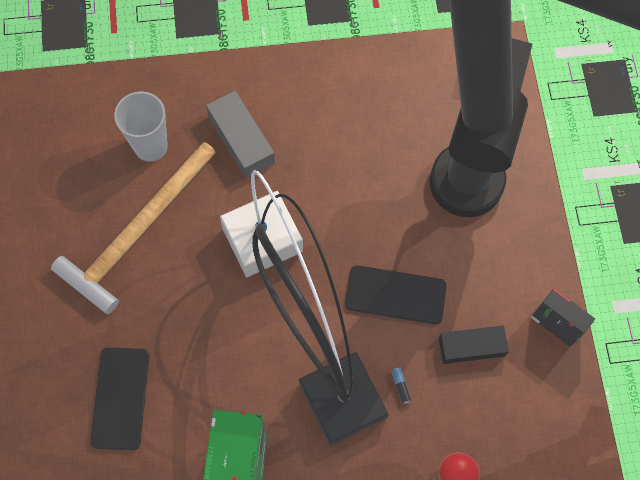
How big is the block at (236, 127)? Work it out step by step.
Real span ≈ 13.0 cm
Opposite edges: (219, 98), (262, 169)
Span in pixels = √((262 - 219)² + (169 - 98)²) = 83 px
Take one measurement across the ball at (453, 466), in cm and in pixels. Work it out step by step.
Real span ≈ 5.1 cm
Opposite edges: (439, 466), (477, 466)
Span in pixels = 477 - 439 = 38 px
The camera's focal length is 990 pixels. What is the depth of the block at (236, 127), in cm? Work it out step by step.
Distance from the camera = focal length × real span / span in pixels = 990 × 13.0 / 83 = 155.1 cm
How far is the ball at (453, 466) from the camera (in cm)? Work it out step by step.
Distance from the camera = focal length × real span / span in pixels = 990 × 5.1 / 38 = 132.9 cm
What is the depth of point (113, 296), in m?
1.450
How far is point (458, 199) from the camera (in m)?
1.492
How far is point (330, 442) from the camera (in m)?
1.365
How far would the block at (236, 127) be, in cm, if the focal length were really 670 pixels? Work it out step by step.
Distance from the camera = focal length × real span / span in pixels = 670 × 13.0 / 83 = 104.9 cm
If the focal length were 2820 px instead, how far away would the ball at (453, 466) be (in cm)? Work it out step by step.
Distance from the camera = focal length × real span / span in pixels = 2820 × 5.1 / 38 = 378.5 cm
